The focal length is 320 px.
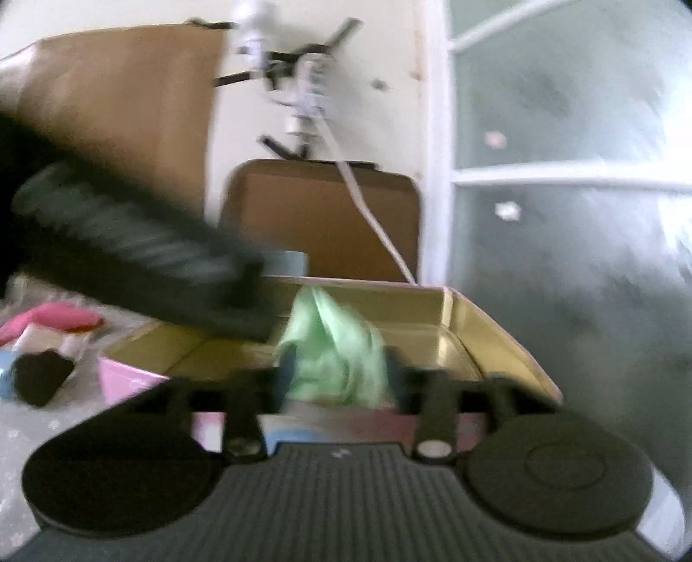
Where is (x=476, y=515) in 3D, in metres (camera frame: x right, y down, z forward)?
(0.022, 0.037, 0.037)

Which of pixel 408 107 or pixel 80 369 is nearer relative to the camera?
pixel 80 369

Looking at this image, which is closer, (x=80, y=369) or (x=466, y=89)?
(x=80, y=369)

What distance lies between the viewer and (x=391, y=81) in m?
0.554

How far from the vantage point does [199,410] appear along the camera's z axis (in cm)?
7.4

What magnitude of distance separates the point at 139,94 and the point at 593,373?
772 millimetres

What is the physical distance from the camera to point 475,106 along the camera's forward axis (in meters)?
0.462

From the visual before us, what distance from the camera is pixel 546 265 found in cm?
35.6

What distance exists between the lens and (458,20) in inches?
17.63

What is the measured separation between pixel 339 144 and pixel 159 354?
1.503 feet

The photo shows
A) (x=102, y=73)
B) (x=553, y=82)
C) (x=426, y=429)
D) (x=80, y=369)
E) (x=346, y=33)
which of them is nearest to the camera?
(x=426, y=429)

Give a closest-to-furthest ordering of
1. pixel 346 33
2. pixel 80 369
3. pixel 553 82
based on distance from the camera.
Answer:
pixel 80 369 → pixel 553 82 → pixel 346 33

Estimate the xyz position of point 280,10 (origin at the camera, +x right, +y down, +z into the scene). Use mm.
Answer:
(-111, -517, 459)

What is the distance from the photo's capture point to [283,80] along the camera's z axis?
0.491 metres

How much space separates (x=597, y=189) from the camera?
0.887 ft

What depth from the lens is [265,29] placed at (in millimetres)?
395

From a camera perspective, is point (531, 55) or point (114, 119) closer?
point (531, 55)

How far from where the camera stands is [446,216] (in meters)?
0.550

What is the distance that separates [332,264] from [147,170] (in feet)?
1.170

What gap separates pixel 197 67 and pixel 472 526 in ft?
2.041

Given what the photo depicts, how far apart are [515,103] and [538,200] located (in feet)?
0.507

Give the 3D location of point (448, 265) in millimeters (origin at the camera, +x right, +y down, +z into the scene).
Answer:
(201, -22, 564)

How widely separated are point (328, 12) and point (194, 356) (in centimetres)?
65.5
